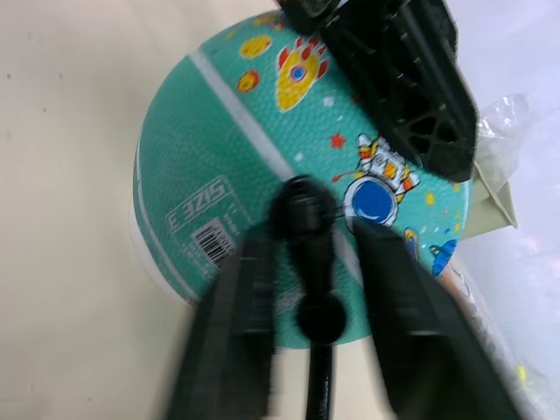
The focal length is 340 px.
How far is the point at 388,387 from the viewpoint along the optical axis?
0.236 ft

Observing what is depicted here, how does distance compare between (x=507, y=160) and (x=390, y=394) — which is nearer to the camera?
(x=390, y=394)

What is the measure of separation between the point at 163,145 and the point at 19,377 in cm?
11.4

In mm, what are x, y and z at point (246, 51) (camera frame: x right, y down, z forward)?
(-12, -52, 116)

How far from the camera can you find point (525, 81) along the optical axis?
57.9cm

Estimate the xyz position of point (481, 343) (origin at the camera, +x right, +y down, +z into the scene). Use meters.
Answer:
(0.036, 0.025, 0.061)

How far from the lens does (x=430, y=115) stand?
0.101m

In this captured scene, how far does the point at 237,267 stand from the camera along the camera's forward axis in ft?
0.255

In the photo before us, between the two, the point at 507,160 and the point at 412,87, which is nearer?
the point at 412,87

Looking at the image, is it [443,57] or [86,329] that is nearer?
[443,57]

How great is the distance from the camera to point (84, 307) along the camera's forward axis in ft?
0.538

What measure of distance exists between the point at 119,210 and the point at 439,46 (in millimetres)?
176

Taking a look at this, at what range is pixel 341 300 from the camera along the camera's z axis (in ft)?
0.313

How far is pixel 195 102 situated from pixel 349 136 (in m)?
0.054

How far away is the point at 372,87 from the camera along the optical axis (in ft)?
0.334

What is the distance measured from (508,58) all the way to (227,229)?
0.687 meters

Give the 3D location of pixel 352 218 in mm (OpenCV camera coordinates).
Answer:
(22, 4, 106)

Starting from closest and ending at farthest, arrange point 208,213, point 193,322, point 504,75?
1. point 193,322
2. point 208,213
3. point 504,75

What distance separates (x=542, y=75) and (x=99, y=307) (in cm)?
71.2

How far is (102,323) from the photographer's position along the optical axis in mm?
167

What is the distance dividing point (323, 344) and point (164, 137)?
87 millimetres

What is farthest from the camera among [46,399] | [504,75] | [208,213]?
[504,75]

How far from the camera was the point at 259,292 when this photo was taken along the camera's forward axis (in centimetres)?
7.0
